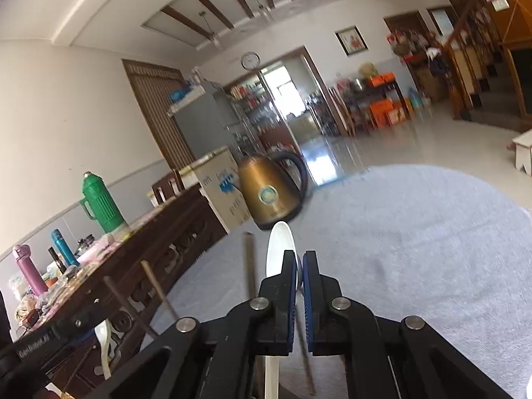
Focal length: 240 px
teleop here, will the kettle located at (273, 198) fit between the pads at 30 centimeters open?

yes

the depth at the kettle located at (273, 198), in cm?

about 65.5 centimeters

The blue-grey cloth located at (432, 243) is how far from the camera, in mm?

about 334 millimeters

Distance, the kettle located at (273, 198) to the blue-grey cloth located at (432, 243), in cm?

about 43.4 centimeters

